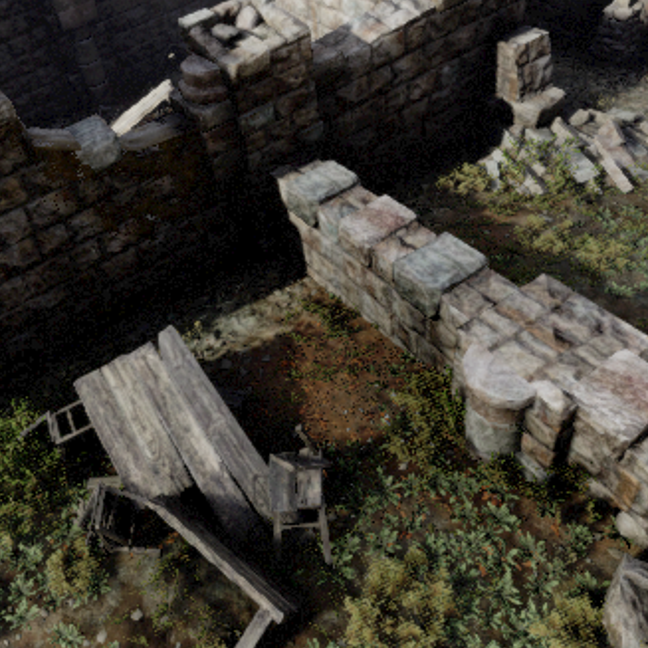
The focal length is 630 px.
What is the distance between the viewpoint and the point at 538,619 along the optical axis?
20.5ft

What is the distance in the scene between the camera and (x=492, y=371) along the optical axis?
21.5 ft

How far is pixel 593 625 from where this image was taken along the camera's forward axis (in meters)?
6.11

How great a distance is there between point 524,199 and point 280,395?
17.9ft

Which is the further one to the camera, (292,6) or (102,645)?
(292,6)

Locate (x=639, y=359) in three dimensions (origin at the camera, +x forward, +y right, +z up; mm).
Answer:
(6492, 2842, -278)

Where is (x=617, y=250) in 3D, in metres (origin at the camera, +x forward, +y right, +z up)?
(9.58, 4.00, 1.09)

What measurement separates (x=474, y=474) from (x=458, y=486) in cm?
25

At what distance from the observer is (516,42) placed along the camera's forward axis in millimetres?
11055

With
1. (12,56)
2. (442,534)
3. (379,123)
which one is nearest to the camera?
(442,534)

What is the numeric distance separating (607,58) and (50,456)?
13581 millimetres

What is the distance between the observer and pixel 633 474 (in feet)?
20.7

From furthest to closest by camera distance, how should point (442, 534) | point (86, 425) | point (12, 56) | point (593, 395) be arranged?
point (12, 56)
point (86, 425)
point (442, 534)
point (593, 395)

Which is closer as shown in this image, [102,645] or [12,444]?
[102,645]

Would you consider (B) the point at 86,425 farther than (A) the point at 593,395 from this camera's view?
Yes

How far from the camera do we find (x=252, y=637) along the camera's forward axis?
5996mm

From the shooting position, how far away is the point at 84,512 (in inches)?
275

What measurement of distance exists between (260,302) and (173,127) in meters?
2.93

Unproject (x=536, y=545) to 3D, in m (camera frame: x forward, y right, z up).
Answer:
(6.76, 1.96, -2.08)

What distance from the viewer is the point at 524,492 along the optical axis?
7.17m

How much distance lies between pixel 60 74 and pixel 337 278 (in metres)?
11.4

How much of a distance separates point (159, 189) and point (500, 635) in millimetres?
6561

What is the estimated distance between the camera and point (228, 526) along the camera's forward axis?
6.99 metres
